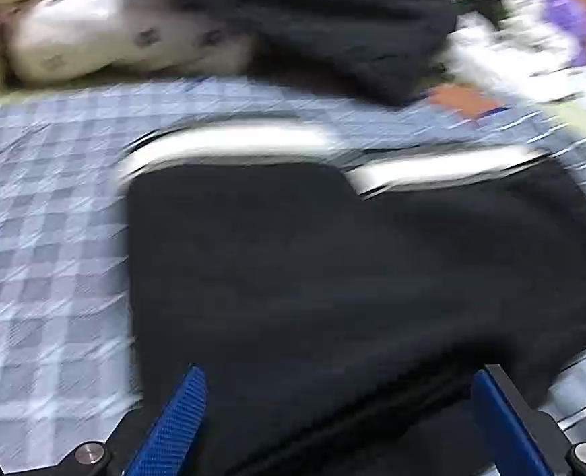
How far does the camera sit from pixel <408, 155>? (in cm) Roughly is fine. 38 cm.
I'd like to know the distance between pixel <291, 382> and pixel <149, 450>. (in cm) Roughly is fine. 9 cm.
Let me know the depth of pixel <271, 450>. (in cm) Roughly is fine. 14 cm.
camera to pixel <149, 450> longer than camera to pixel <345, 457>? No.
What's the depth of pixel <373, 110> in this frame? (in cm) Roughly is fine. 54 cm.
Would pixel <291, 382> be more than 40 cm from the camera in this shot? No.
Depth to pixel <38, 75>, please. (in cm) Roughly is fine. 56 cm.
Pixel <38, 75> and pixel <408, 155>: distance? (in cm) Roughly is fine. 60 cm.
